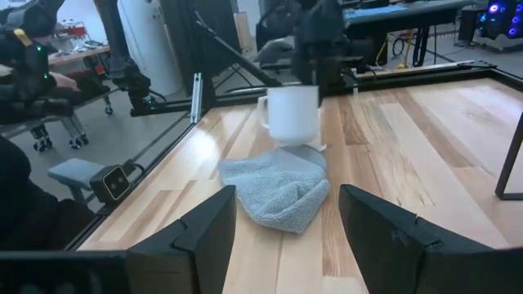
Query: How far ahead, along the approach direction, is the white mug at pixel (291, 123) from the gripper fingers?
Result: It's 29.2 cm.
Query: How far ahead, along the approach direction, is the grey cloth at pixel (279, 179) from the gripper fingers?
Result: It's 24.2 cm.
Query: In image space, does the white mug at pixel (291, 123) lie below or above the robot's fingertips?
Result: The white mug at pixel (291, 123) appears above the robot's fingertips in the shot.
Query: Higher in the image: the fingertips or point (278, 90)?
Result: In the image, point (278, 90) appears higher than the fingertips.
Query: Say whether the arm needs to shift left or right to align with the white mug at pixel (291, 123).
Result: Hmm, right.
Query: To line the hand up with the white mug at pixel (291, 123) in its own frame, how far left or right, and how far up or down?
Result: To center the white mug at pixel (291, 123) on the tool axis, the gripper moves 3.2 cm right and 4.9 cm down.
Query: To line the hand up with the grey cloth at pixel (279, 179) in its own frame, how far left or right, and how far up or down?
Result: Move the gripper 1.2 cm right and 11.6 cm down.
